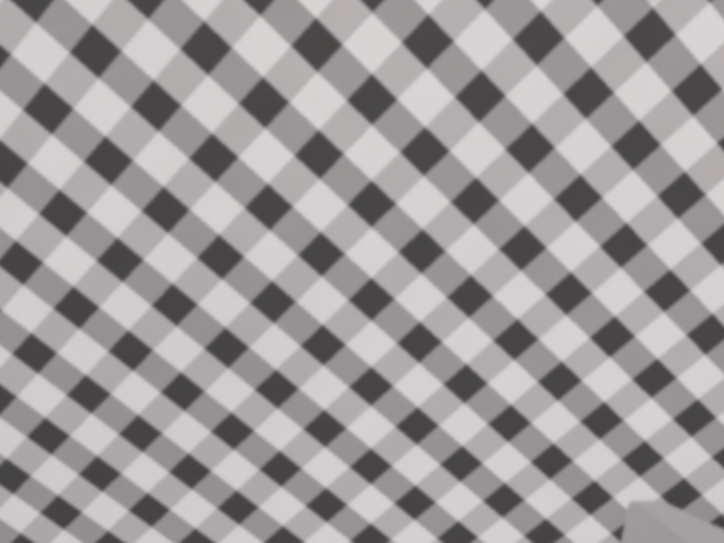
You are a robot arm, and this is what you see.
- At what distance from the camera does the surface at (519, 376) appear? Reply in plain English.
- The camera sees the surface at (519, 376) at a depth of 16.3 cm.
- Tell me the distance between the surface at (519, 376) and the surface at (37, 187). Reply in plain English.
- The estimated distance from the surface at (37, 187) to the surface at (519, 376) is 10.5 cm.
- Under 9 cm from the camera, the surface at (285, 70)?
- no
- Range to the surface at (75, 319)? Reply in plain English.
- The surface at (75, 319) is at a depth of 15.0 cm.
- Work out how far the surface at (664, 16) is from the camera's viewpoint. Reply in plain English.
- Relative to the camera, the surface at (664, 16) sits at a depth of 13.9 cm.
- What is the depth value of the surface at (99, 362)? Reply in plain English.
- Measured from the camera, the surface at (99, 362) is 15.4 cm away.
